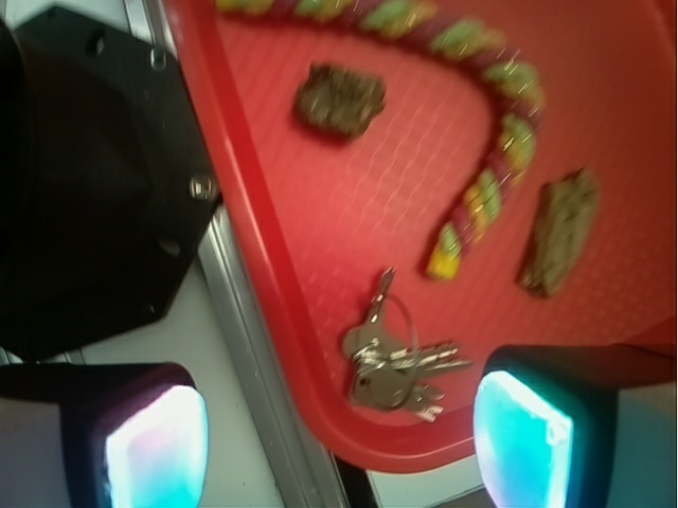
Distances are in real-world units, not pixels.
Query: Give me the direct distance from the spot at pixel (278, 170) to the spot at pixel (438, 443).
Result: about 15.8 centimetres
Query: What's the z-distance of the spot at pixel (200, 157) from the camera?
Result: about 14.7 centimetres
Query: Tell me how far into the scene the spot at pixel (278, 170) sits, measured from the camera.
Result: about 16.0 centimetres
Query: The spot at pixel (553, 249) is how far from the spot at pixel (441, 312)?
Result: about 6.1 centimetres
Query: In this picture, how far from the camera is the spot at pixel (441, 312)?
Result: about 17.6 centimetres
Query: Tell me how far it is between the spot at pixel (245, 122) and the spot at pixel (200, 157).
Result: about 2.6 centimetres
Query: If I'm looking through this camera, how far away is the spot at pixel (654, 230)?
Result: about 18.1 centimetres
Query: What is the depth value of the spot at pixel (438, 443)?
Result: about 17.6 centimetres
